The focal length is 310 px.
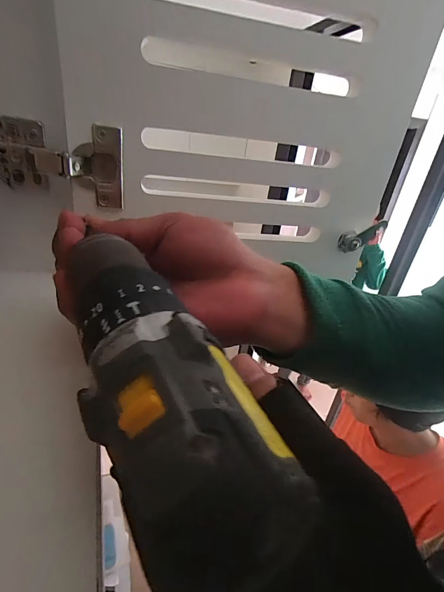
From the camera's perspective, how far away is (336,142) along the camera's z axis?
0.301m

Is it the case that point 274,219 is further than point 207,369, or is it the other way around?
point 274,219

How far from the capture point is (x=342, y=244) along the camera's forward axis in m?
0.347

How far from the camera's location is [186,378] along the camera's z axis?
3.73 inches

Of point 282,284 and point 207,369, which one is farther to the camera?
point 282,284

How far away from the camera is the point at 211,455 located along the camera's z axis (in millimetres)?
78

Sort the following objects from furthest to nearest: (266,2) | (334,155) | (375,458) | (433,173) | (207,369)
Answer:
1. (433,173)
2. (375,458)
3. (334,155)
4. (266,2)
5. (207,369)

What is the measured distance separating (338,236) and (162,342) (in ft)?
0.948

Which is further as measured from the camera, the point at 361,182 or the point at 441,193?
the point at 441,193

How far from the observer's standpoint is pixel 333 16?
0.855ft

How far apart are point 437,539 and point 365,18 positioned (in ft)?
2.137

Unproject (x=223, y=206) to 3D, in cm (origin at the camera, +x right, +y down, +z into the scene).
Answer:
(0.0, -8.2, 30.4)

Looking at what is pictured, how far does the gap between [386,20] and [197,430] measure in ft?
1.086

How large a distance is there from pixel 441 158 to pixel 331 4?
3.098 ft

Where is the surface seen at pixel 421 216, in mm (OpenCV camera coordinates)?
(637, -251, 1069)

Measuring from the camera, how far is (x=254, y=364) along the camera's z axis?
0.484ft

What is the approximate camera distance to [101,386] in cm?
10.2

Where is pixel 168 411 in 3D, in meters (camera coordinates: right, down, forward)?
(-0.015, 0.033, 0.085)

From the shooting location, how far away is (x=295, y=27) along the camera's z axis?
0.261m

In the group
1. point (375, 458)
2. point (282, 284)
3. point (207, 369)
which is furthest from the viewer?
point (375, 458)

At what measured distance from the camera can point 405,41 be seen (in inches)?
10.68

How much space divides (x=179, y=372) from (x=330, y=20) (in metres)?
0.301

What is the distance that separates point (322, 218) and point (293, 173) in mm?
56
